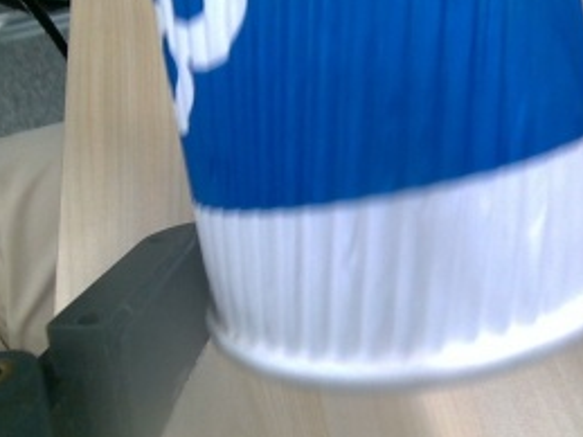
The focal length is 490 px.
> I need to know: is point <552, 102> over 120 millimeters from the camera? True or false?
False.
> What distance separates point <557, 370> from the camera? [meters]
0.180 meters.
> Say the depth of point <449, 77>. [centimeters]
4.7 centimeters.
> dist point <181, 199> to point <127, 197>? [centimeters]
2.8 centimeters.
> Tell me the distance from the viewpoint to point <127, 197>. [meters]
0.251 meters.
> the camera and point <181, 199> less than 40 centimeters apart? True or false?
True.
